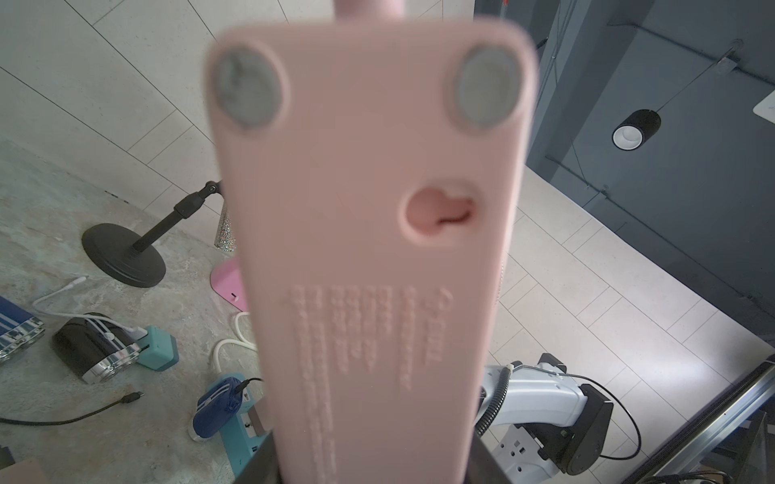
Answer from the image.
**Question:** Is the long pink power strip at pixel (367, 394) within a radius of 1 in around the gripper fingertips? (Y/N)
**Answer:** N

